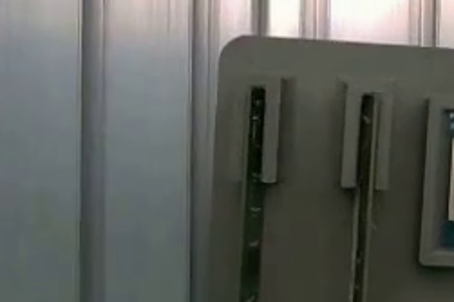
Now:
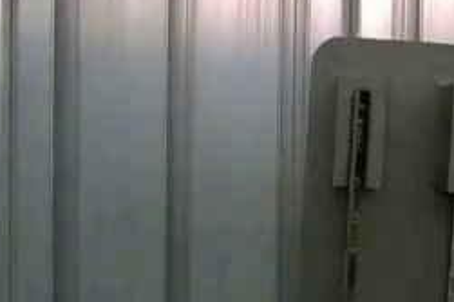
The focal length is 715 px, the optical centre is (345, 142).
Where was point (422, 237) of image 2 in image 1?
[326, 231]
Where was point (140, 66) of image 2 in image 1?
[55, 61]
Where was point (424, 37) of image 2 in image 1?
[331, 34]
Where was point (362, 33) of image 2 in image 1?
[270, 31]
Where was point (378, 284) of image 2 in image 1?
[283, 277]
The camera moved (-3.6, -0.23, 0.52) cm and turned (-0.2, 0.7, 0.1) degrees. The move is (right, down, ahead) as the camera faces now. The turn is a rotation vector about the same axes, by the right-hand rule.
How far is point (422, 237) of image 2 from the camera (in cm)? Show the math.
In image 1: (326, 231)
Lens distortion: small
With the camera's turn undone = (326, 231) rotated by (0.2, -0.7, -0.1) degrees = (317, 229)
Disparity in x = 317 - 422 = -105 px
Pixels from centre = 317 - 345 = -28 px
Depth = (focal length × move right - pixels from centre × move ahead) / disparity = (715 × (-3.6) - (-28) × 0.52) / (-105) = (-2574 - (-14.56)) / (-105) = -2559.44 / (-105) = 24.4 cm
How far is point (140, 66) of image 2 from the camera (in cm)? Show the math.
In image 1: (55, 61)
Lens distortion: small
With the camera's turn undone = (55, 61) rotated by (0.2, -0.7, -0.1) degrees = (45, 59)
Disparity in x = 45 - 140 = -95 px
Pixels from centre = 45 - 345 = -300 px
Depth = (focal length × move right - pixels from centre × move ahead) / disparity = (715 × (-3.6) - (-300) × 0.52) / (-95) = (-2574 - (-156)) / (-95) = -2418 / (-95) = 25.5 cm
